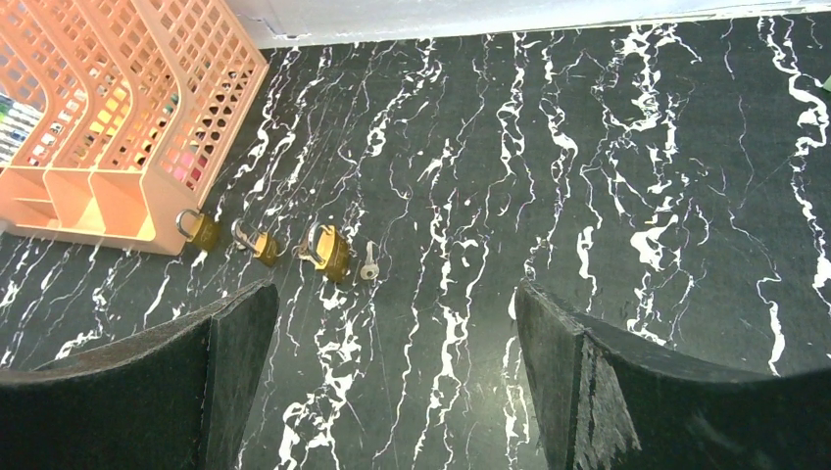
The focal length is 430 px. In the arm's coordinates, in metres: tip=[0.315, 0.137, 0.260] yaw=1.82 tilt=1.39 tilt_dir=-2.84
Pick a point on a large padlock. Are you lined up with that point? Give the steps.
Large padlock: pixel (327, 244)
Spot straight below the gripper: (486, 398)
Gap right in the image: about -0.138 m
Gap up in the image: about 0.146 m
Image right, in the arm's axes = (cos(yaw), sin(yaw)) = (cos(1.82), sin(1.82)) = (-0.247, 0.969)
Image up, in the arm's axes = (-sin(yaw), cos(yaw)) = (-0.969, -0.247)
Move = gap right * image right + gap up * image up = -0.138 * (-0.247, 0.969) + 0.146 * (-0.969, -0.247) = (-0.107, -0.170) m
Target = tip + move = (0.315, 0.137) + (-0.107, -0.170) = (0.208, -0.033) m
Distance to move = sqrt((-0.107)^2 + (-0.170)^2) = 0.201 m
Lined up (within 0.02 m)? 0.201 >= 0.02, so no
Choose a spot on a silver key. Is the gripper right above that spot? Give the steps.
Silver key: pixel (370, 269)
Spot straight below the gripper: (486, 398)
Gap right in the image: about -0.107 m
Gap up in the image: about 0.131 m
Image right, in the arm's axes = (cos(yaw), sin(yaw)) = (cos(1.82), sin(1.82)) = (-0.247, 0.969)
Image up, in the arm's axes = (-sin(yaw), cos(yaw)) = (-0.969, -0.247)
Move = gap right * image right + gap up * image up = -0.107 * (-0.247, 0.969) + 0.131 * (-0.969, -0.247) = (-0.101, -0.136) m
Target = tip + move = (0.315, 0.137) + (-0.101, -0.136) = (0.214, 0.001) m
Distance to move = sqrt((-0.101)^2 + (-0.136)^2) = 0.169 m
Lined up (within 0.02 m)? 0.169 >= 0.02, so no
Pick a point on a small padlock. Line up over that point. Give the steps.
Small padlock: pixel (203, 234)
Spot straight below the gripper: (486, 398)
Gap right in the image: about -0.308 m
Gap up in the image: about 0.193 m
Image right, in the arm's axes = (cos(yaw), sin(yaw)) = (cos(1.82), sin(1.82)) = (-0.247, 0.969)
Image up, in the arm's axes = (-sin(yaw), cos(yaw)) = (-0.969, -0.247)
Move = gap right * image right + gap up * image up = -0.308 * (-0.247, 0.969) + 0.193 * (-0.969, -0.247) = (-0.111, -0.346) m
Target = tip + move = (0.315, 0.137) + (-0.111, -0.346) = (0.204, -0.209) m
Distance to move = sqrt((-0.111)^2 + (-0.346)^2) = 0.363 m
Lined up to begin with (within 0.02 m)? 0.363 >= 0.02, so no
